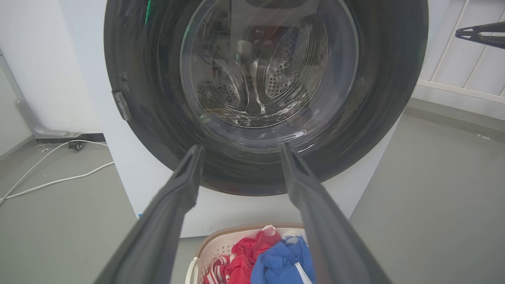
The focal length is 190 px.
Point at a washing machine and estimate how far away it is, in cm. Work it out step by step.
Position in the image: (200, 82)
Endpoints: (100, 118), (398, 118)
Span in the image = 398 - 100 = 298 px
Physical span ≈ 54.1 cm
Distance from the camera = focal length * physical span / span in the image = 190 * 54.1 / 298 = 34.5 cm
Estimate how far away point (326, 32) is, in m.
0.333
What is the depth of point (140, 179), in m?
0.419
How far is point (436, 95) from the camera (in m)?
1.460
